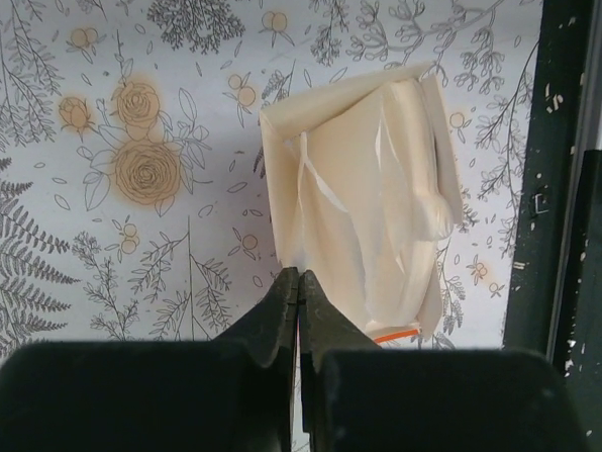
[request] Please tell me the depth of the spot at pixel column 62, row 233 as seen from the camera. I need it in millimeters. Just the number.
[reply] 249
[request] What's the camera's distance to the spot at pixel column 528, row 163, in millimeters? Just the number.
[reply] 260
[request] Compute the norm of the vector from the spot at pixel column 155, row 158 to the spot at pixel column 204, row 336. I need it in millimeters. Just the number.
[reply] 117
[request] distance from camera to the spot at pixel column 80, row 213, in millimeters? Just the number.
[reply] 247
